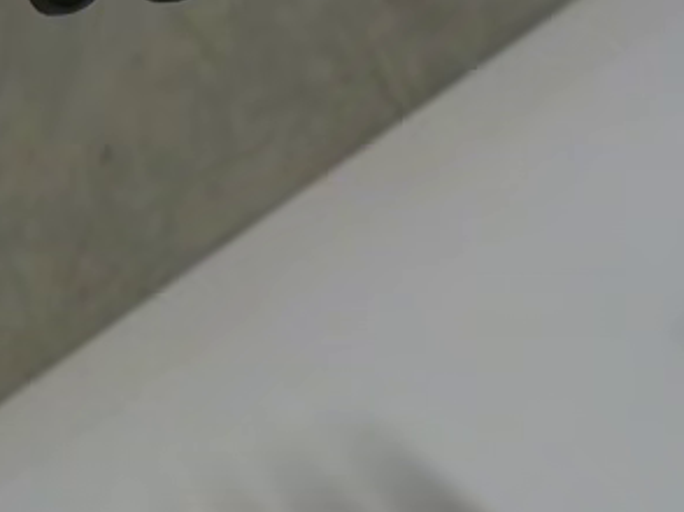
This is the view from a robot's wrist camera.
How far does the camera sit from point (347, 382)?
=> ~0.381 m
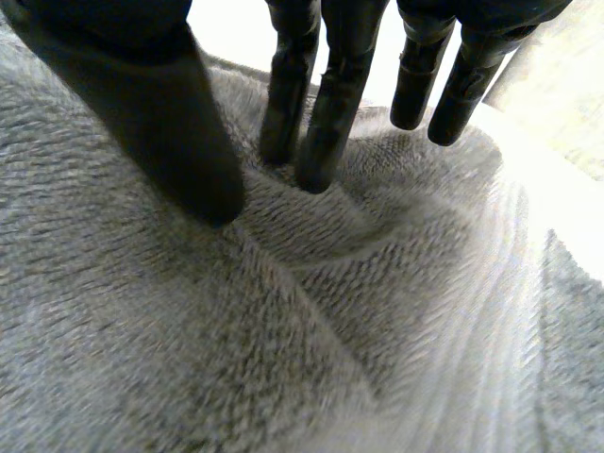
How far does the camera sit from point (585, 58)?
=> ~0.626 m
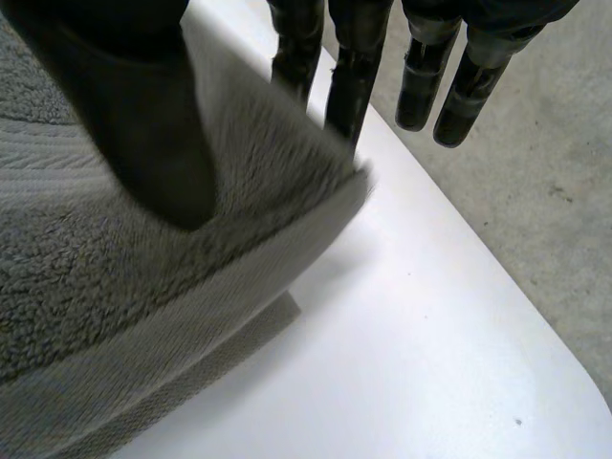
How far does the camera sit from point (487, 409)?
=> ~0.247 m
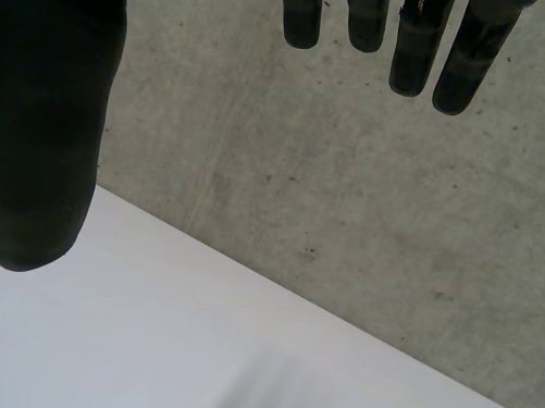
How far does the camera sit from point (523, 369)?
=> ~0.611 m
